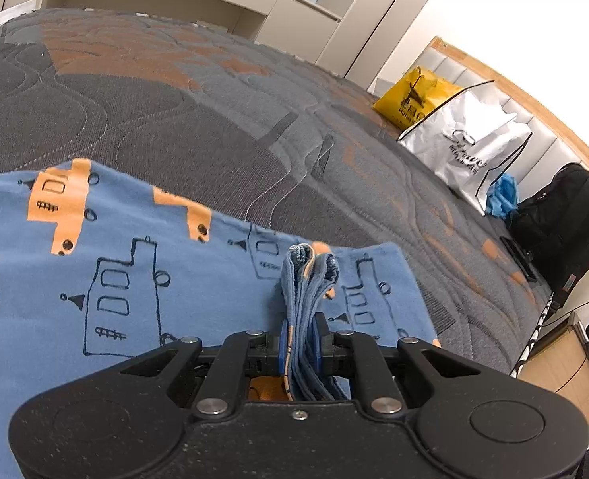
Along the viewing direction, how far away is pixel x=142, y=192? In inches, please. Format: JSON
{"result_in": 7.4}
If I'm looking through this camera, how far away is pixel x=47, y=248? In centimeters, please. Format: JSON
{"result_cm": 12.4}
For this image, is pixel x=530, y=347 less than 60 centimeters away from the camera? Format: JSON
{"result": true}
